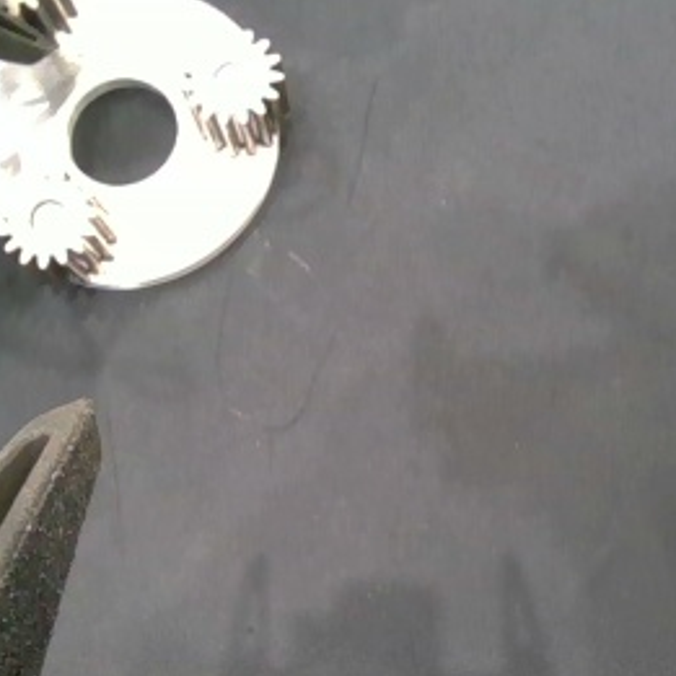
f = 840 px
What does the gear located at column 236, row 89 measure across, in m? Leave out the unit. 0.041
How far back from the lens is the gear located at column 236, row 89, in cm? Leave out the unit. 35.4
